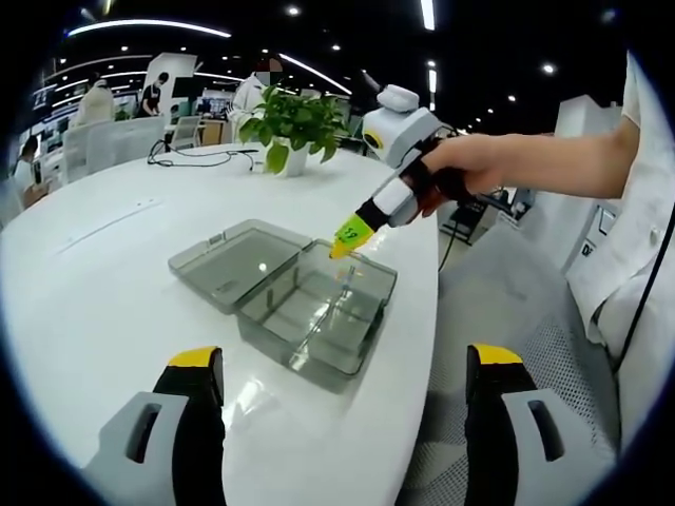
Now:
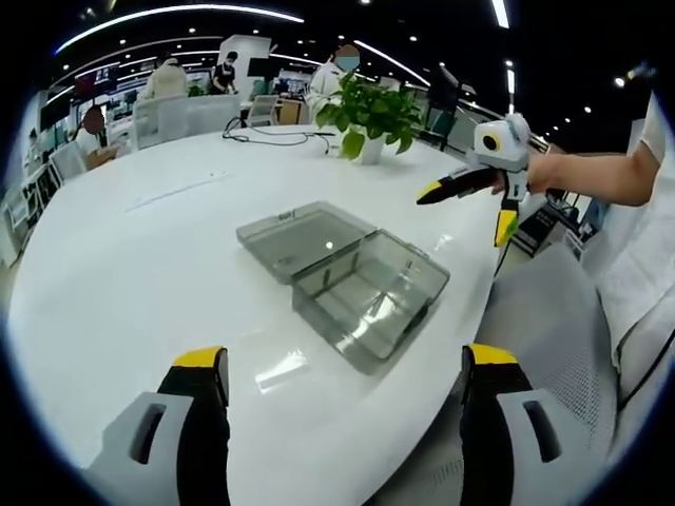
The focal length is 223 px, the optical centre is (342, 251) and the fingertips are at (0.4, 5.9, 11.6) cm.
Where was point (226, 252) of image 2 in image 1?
[160, 286]
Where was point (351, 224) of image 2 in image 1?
[285, 239]
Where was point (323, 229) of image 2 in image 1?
[257, 248]
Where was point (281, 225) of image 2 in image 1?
[213, 249]
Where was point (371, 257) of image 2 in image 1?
[312, 270]
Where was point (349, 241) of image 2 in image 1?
[287, 257]
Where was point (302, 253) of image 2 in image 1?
[240, 277]
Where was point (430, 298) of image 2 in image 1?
[384, 300]
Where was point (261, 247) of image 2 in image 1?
[196, 276]
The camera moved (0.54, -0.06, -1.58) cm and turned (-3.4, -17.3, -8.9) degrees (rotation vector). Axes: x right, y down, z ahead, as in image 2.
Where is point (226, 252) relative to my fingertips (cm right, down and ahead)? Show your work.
Match in image 1: (160, 286)
Lens distortion: too large to triangulate
Depth ≈ 27.2 cm
Right of the camera ≈ -15.7 cm
Down from the camera ≈ 0.1 cm
Offset = (right, down, depth) − fingertips = (-15.7, 0.1, 27.2) − (0.4, 5.9, 11.6) = (-16.1, -5.8, 15.6) cm
Is that point where the fingertips would close? no
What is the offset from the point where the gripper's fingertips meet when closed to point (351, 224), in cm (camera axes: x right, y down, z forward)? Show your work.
Match in image 1: (285, 239)
Lens distortion: small
Corrected for the turn = (285, 239) rotated by (3.4, 17.3, 8.9) degrees = (357, 223)
Disparity in x = 357 − 351 = 6 px, too small to triangulate
Depth ≈ 33.2 cm
Right of the camera ≈ 1.4 cm
Down from the camera ≈ -4.2 cm
Offset = (right, down, depth) − fingertips = (1.4, -4.2, 33.2) − (0.4, 5.9, 11.6) = (1.0, -10.1, 21.6) cm
Is that point where the fingertips would close? no
